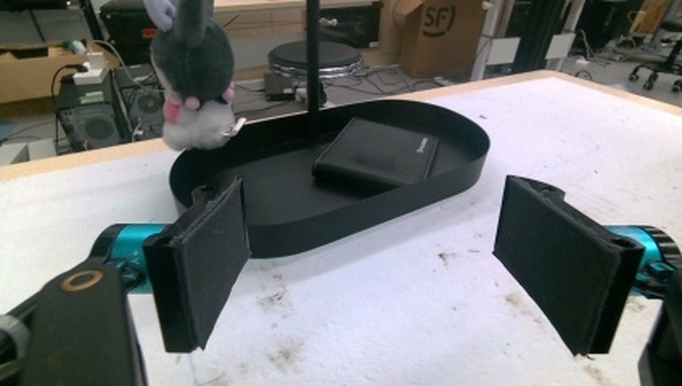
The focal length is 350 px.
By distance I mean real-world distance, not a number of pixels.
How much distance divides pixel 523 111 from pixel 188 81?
42.6cm

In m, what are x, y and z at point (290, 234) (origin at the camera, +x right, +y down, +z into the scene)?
(-0.034, 0.027, 0.233)

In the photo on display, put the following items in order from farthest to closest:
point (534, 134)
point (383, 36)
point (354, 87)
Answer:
point (383, 36), point (354, 87), point (534, 134)

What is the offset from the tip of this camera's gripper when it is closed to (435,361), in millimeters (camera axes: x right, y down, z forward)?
(40, 82, 72)

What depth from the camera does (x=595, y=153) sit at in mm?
385

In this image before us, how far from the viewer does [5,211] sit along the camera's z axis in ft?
0.900

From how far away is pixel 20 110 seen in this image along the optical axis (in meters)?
1.850

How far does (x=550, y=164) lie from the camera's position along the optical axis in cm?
36.2

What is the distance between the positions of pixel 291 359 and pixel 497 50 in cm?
234.3

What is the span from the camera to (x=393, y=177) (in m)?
0.301

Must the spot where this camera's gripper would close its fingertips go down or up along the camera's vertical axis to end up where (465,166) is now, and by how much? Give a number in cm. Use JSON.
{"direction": "up", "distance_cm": 3.0}

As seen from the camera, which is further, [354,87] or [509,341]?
[354,87]

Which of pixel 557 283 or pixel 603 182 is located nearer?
pixel 557 283

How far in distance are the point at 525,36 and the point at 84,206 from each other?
4.938 ft

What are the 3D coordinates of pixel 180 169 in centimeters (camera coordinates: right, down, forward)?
(-13.3, -2.0, 28.9)

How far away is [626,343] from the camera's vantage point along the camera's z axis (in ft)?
0.647

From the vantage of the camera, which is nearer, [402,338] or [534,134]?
[402,338]

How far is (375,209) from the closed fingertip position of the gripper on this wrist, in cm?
14.8

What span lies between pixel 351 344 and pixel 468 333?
6.8cm

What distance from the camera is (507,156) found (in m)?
0.371

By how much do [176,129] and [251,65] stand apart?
213.5 cm

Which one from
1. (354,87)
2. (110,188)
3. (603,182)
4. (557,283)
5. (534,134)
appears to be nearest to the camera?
(557,283)

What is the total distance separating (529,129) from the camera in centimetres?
43.2

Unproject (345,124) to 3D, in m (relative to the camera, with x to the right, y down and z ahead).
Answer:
(0.004, -0.077, 0.392)

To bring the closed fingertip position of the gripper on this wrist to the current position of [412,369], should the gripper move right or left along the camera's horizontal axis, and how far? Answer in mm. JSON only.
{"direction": "right", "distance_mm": 28}

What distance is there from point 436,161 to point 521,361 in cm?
20.7

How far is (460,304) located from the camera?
0.215 metres
